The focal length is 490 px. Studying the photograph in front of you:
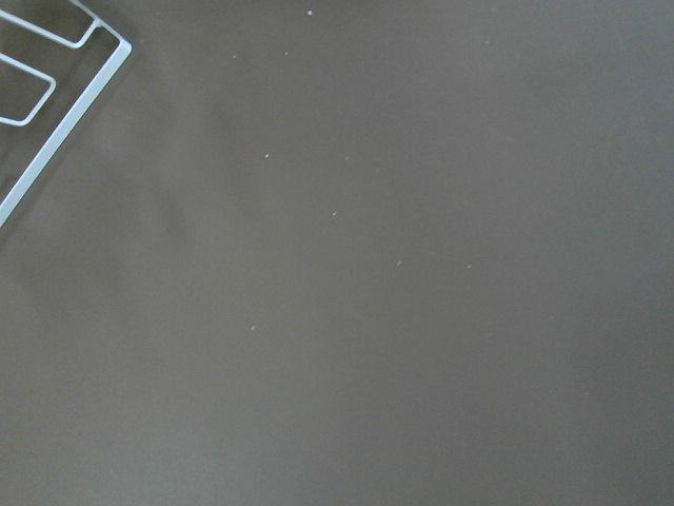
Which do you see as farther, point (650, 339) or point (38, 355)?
point (38, 355)

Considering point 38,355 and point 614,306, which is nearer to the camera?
point 614,306

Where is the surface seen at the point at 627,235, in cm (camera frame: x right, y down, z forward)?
(20.7, -1.4, 34.9)

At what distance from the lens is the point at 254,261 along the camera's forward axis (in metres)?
0.367

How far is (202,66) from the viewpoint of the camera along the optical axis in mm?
364

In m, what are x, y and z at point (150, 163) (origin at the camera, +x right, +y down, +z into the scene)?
(-0.141, -0.069, 0.369)

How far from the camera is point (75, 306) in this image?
1.235 ft

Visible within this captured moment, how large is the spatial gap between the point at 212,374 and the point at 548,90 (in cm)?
32.3

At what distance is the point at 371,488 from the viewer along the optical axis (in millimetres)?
368

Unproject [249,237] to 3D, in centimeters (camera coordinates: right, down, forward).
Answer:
(-6.6, -1.4, 36.7)

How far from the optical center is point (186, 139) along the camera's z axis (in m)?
0.367

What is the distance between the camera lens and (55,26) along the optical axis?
0.370m

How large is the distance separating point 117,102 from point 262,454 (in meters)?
0.288

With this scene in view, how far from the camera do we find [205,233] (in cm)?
36.8

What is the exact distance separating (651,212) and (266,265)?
27.9 centimetres

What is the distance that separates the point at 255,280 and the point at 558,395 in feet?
0.781

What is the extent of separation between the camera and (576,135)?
34.9 centimetres

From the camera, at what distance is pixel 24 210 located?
1.234 feet

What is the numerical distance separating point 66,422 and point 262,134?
0.269 metres

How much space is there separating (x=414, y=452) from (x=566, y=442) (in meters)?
0.111
